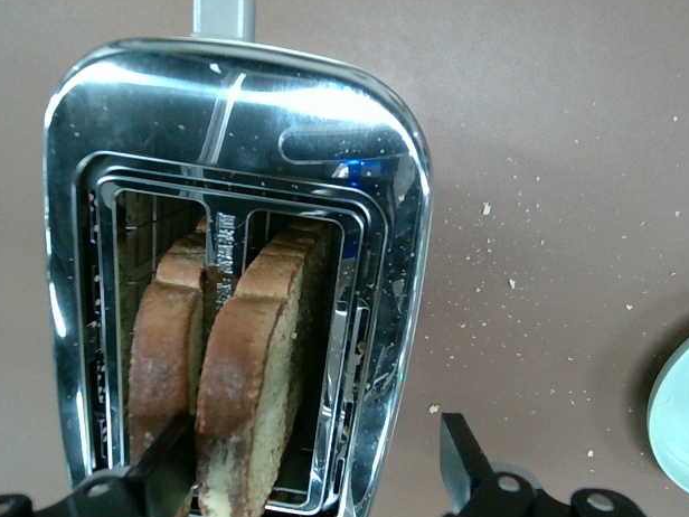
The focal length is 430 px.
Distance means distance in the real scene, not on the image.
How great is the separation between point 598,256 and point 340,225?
0.269 meters

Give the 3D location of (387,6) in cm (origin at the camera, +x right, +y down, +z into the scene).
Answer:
(3.0, -17.4, 29.8)

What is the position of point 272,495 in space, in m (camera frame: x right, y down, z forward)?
(-0.035, 0.114, 0.207)

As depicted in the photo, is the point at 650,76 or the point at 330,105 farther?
the point at 650,76

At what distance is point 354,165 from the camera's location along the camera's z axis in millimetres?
153

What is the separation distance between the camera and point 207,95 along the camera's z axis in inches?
5.86

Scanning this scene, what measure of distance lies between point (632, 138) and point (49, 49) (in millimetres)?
436

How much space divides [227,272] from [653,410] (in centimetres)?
37.3

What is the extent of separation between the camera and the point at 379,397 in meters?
0.183

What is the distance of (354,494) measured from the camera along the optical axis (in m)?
0.202

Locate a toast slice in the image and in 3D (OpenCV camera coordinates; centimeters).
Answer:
(255,368), at (-2.7, 3.4, 13.4)

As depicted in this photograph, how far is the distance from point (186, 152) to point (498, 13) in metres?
0.250

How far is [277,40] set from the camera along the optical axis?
31.0cm

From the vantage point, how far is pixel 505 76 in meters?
0.306

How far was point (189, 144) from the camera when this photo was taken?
154 mm

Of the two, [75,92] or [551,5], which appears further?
[551,5]

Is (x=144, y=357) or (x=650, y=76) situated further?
(x=650, y=76)

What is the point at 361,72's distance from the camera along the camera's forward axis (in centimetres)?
15.1
